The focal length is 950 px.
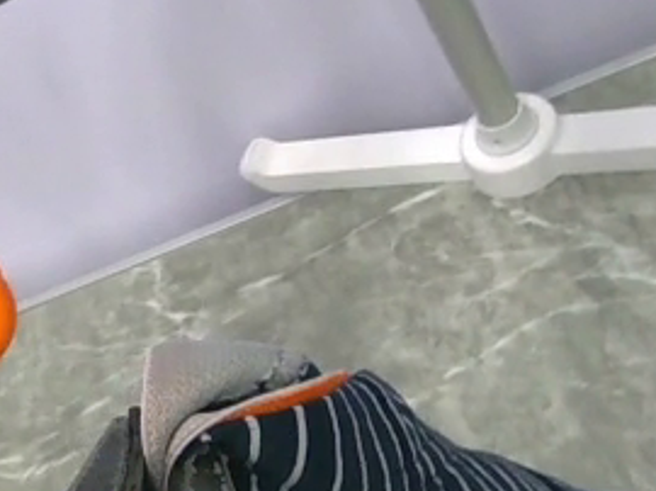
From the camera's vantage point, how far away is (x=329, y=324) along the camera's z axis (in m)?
0.58

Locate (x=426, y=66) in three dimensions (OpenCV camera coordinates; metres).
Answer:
(0.062, -0.116, 0.650)

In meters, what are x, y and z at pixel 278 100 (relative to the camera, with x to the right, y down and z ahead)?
(-0.035, -0.097, 0.658)

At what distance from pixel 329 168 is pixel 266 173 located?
48 mm

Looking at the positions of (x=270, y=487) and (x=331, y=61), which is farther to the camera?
(x=331, y=61)

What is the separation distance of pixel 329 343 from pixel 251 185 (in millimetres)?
162

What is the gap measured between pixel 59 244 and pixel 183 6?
23.5cm

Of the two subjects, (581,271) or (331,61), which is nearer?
(581,271)

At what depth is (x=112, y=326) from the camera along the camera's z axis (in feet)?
2.15

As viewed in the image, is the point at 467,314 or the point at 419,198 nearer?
the point at 467,314

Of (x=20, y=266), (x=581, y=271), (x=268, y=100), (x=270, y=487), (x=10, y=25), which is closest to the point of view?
(x=270, y=487)

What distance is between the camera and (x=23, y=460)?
0.61 meters

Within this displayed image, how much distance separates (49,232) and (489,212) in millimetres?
341

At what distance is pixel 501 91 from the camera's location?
21.75 inches

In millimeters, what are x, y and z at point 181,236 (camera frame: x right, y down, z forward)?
(-107, -6, 686)

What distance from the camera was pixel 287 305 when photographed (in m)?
0.60

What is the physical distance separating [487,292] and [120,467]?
43.9cm

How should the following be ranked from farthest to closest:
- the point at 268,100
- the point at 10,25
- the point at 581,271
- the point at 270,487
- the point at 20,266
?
the point at 20,266 > the point at 268,100 > the point at 10,25 > the point at 581,271 > the point at 270,487

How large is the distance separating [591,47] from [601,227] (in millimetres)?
164

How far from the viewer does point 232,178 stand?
0.69 meters

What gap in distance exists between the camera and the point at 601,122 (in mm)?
561

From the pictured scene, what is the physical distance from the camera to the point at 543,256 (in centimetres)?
54.1

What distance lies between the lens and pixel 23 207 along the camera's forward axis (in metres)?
0.70
